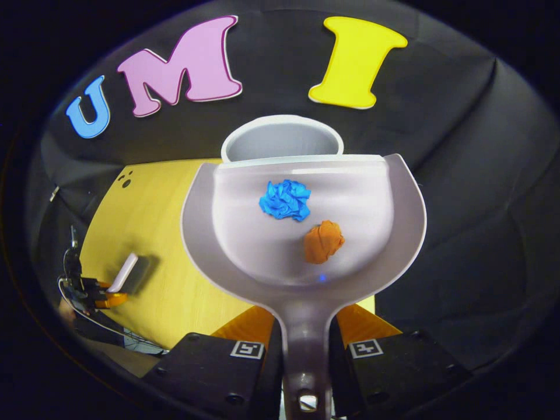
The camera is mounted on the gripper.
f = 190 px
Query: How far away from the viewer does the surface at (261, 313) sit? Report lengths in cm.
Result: Depth: 10.8 cm.
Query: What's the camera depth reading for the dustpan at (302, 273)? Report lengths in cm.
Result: 15.1 cm.
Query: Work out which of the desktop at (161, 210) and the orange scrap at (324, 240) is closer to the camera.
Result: The orange scrap, by the look of it.
